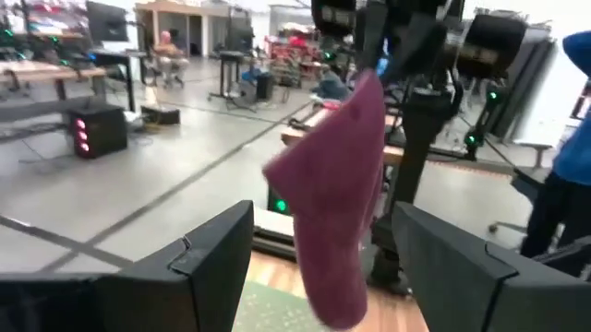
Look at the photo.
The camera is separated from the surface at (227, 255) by 8 cm.
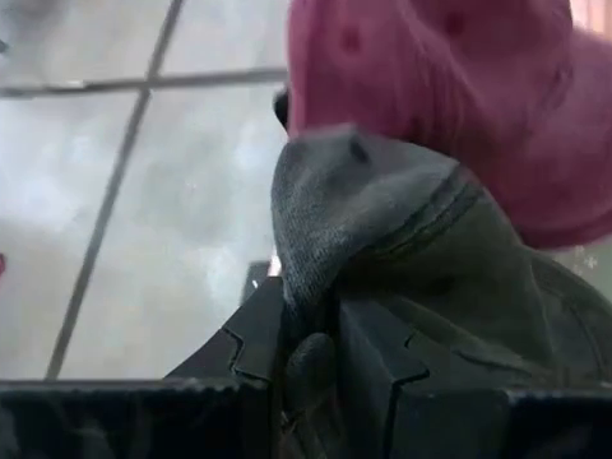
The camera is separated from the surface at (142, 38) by 213 cm.
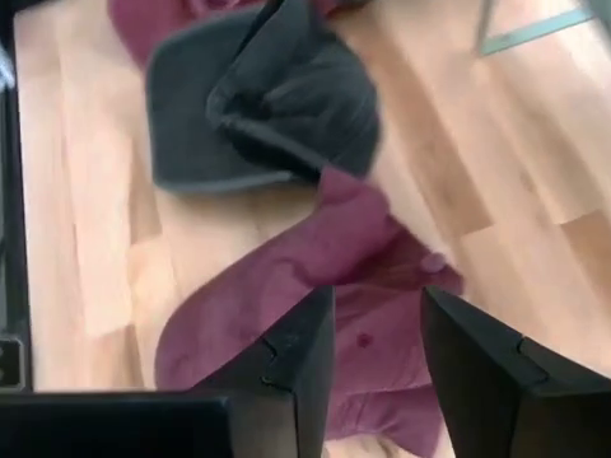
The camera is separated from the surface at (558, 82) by 35 cm.
